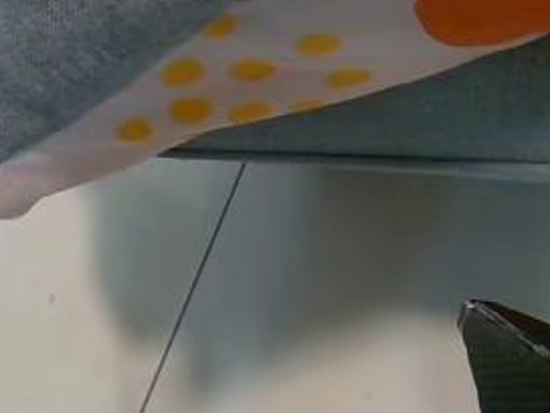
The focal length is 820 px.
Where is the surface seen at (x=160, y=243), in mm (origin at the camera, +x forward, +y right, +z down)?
(817, -118, 37)

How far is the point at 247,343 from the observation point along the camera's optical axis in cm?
76.4

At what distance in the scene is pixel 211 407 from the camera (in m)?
0.76

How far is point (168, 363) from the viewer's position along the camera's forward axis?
0.79 meters

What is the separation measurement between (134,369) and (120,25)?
0.66 metres

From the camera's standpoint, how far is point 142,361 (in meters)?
0.80

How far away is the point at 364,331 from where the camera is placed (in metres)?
0.73

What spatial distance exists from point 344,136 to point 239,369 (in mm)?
438

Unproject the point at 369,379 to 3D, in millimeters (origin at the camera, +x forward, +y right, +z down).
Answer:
(719, 78, 149)

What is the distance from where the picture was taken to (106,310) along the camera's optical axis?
822 millimetres

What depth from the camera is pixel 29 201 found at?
377 mm

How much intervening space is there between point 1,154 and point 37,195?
15.8 centimetres

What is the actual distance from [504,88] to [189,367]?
1.712 ft

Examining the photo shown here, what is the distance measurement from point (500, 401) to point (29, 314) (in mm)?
806

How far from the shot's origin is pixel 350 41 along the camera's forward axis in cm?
28.8

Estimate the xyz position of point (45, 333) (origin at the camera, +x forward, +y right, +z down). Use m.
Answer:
(0.841, -0.246, 0.134)

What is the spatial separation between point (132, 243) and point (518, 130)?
0.56m

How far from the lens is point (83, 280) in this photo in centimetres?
83.8
